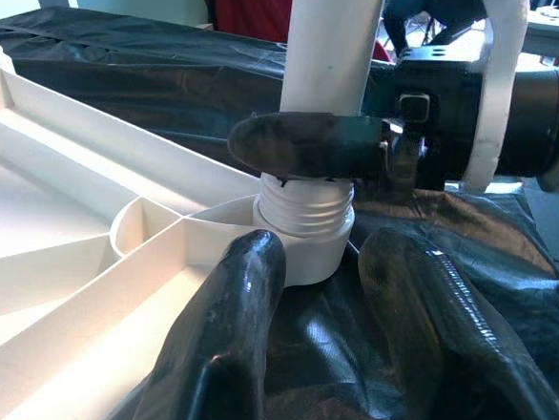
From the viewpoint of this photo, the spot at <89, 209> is 21.8 cm away.
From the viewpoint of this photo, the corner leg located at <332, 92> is 16.2 cm away.
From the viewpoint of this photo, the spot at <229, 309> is 6.5 cm away.
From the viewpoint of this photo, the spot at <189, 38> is 47.4 cm away.
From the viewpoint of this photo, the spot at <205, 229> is 18.6 cm away.
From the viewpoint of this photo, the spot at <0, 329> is 15.5 cm away.
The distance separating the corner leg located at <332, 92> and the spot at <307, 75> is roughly 1.2 cm.
